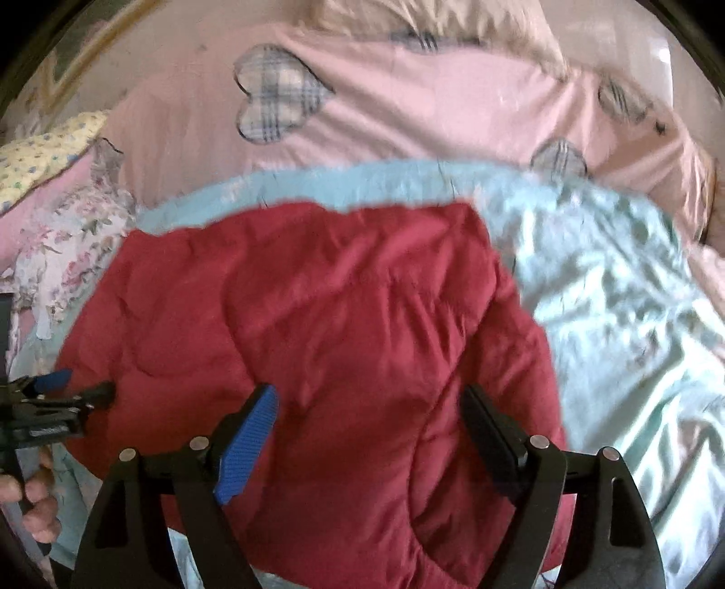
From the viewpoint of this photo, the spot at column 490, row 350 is 13.6 cm away.
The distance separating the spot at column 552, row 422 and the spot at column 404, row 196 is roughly 39.5 cm.
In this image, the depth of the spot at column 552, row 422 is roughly 10.3 cm.
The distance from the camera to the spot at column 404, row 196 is 41.9 cm.
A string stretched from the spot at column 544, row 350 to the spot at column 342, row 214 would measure 17.7 cm.
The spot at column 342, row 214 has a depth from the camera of 21.6 cm.
